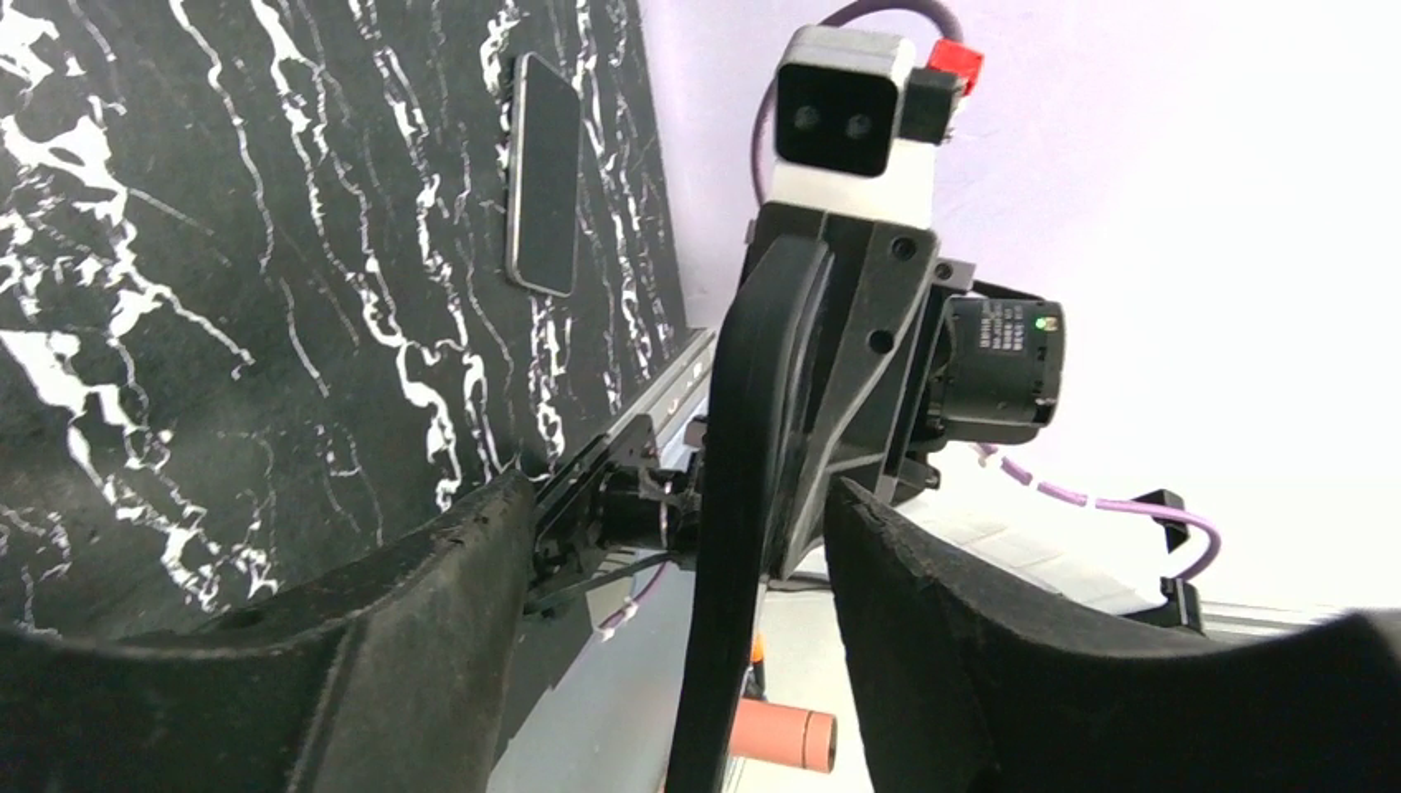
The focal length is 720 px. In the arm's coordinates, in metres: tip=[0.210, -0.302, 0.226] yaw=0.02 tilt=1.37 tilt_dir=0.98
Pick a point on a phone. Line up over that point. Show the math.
Phone: at (547, 111)
Spot straight below the gripper: (47, 470)
Offset right in the picture ~ 0.264 m
Offset up in the picture ~ 0.230 m
Picture right, in the arm's axes = (cos(yaw), sin(yaw)) = (cos(0.02), sin(0.02)) = (1.000, 0.020)
Picture up, in the arm's axes = (-sin(yaw), cos(yaw)) = (-0.020, 1.000)
Move = offset right * picture right + offset up * picture up = 0.264 * (1.000, 0.020) + 0.230 * (-0.020, 1.000) = (0.259, 0.235) m
Goal = tip + move = (0.210, -0.302) + (0.259, 0.235) = (0.469, -0.067) m
Distance to move = sqrt(0.259**2 + 0.235**2) = 0.350 m
Already lined up (within 0.02 m)? 0.350 >= 0.02, so no
